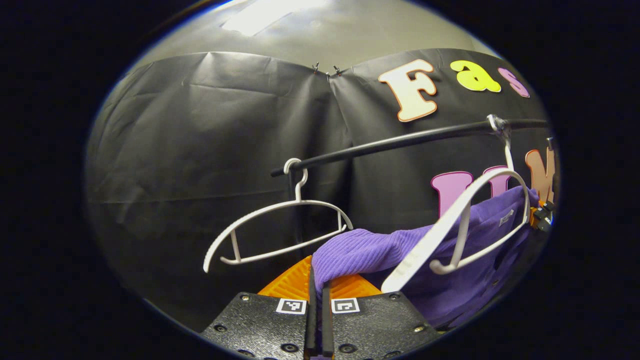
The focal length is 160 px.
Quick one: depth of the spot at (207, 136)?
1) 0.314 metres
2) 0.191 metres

1)

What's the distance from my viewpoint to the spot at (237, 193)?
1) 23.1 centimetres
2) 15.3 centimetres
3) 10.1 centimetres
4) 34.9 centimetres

4)

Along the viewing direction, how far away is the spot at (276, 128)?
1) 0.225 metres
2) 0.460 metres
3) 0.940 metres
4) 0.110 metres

2)

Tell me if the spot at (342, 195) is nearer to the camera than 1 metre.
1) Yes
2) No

1)

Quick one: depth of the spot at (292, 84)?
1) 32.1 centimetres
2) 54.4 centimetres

2)

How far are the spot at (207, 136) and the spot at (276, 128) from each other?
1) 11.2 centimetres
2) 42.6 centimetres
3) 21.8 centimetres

3)

